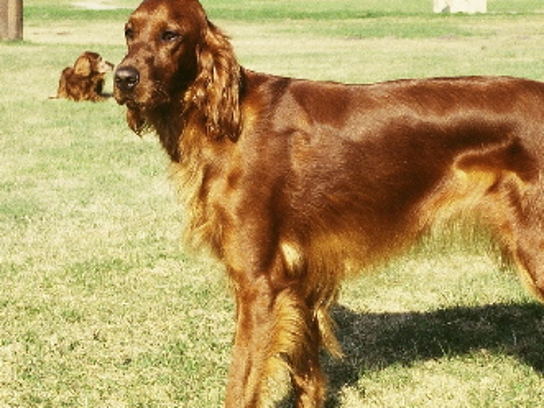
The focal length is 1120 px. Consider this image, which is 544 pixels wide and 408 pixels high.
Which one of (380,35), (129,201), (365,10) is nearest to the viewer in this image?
(129,201)

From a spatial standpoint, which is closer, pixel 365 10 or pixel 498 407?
pixel 498 407

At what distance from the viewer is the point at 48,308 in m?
5.89

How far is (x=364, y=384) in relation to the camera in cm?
480

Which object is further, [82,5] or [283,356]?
[82,5]

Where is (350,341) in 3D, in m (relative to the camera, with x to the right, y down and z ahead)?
(0.38, 0.66, 5.37)

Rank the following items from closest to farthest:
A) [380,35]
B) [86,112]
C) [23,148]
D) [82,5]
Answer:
[23,148], [86,112], [380,35], [82,5]

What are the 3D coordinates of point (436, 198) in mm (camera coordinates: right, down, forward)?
(609, -22, 4113)

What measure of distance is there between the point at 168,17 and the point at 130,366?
6.02ft

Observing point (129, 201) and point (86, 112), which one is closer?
point (129, 201)

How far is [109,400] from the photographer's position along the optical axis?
4.63 meters

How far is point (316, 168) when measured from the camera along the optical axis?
4076 mm

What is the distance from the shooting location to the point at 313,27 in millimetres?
27941

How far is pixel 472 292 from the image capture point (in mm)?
6093

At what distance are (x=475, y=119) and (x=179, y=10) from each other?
112cm

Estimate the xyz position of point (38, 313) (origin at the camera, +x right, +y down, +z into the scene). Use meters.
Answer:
(-1.20, 0.57, 5.82)

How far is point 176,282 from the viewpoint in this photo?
20.8ft

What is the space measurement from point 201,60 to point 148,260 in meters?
2.98

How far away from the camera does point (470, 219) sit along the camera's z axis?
4.11 metres

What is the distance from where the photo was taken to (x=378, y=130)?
13.5 ft

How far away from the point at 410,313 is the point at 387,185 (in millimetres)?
1801

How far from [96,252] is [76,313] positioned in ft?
3.89

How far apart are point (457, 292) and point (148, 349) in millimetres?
1823
